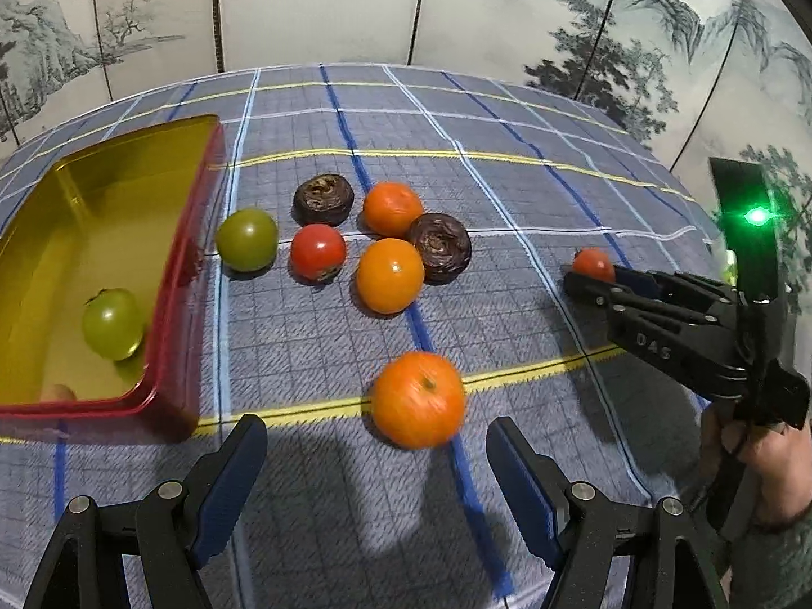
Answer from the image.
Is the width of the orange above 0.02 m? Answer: yes
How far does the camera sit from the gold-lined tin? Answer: 0.137 m
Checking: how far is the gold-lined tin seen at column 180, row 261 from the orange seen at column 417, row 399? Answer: 0.120 m
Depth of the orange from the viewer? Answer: 0.131 m
